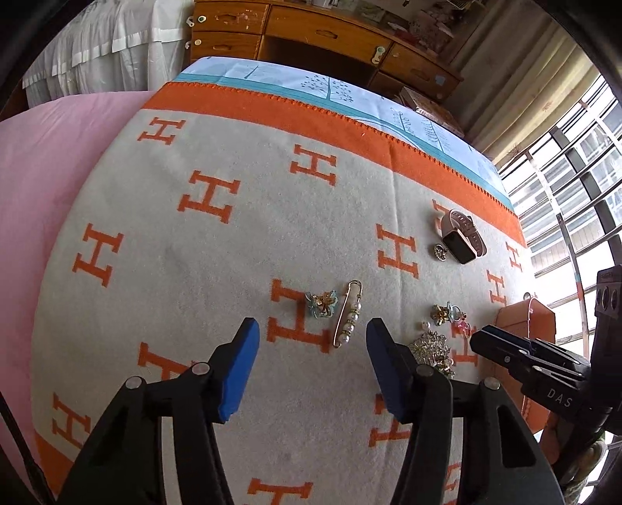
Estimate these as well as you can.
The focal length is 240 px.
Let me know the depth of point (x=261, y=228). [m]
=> Approximately 0.182 m.
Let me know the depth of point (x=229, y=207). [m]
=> Approximately 0.181 m.
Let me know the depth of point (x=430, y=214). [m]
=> Approximately 0.246 m.
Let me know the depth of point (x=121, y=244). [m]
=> Approximately 0.144 m.
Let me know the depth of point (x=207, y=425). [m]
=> Approximately 0.051 m.
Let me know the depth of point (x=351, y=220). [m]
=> Approximately 0.208 m.
